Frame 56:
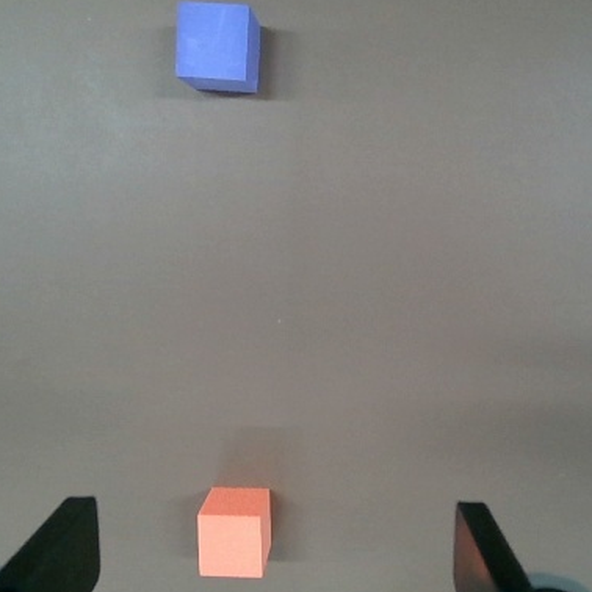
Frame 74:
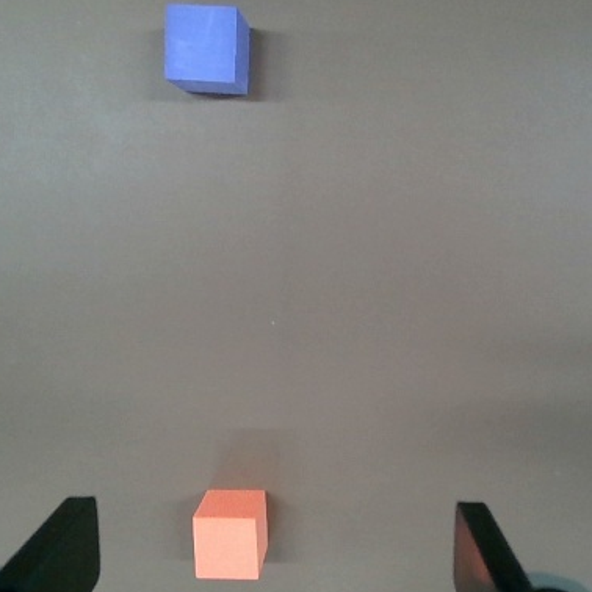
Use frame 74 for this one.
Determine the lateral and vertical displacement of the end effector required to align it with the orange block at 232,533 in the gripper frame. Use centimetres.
left by 6.9 cm and down by 21.2 cm
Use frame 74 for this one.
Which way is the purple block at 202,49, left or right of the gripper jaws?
left
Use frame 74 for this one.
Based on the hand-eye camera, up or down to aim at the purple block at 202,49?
up
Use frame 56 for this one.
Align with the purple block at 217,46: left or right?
left
